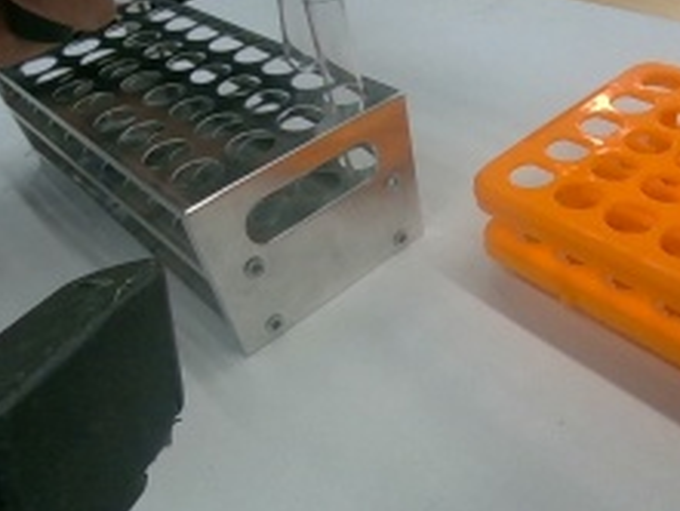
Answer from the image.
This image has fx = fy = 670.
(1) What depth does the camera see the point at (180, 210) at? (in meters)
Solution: 0.236m.
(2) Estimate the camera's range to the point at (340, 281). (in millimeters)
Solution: 292mm.
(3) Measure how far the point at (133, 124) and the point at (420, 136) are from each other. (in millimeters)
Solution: 161mm.
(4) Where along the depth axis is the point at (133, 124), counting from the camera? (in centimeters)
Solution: 29.0cm.
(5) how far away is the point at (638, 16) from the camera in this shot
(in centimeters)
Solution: 44.9cm.
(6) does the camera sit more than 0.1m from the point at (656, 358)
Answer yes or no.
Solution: Yes.
